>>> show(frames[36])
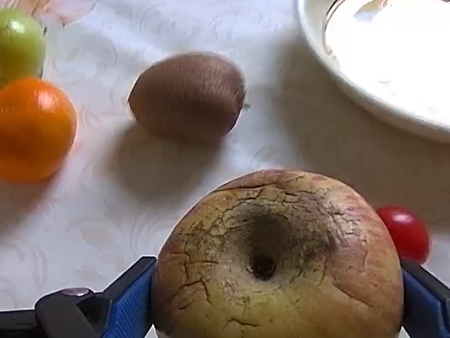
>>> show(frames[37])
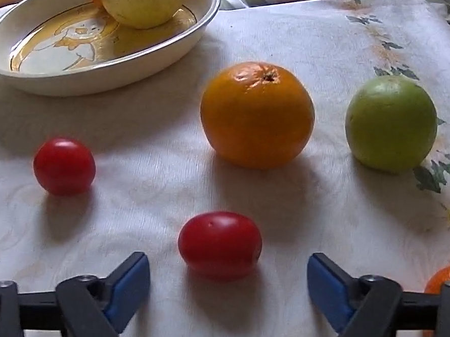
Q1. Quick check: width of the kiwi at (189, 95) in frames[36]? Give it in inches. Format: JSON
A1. {"answer_in": 2.5}

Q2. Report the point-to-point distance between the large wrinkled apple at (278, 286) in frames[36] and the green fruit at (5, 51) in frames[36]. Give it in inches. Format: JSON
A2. {"answer_in": 9.6}

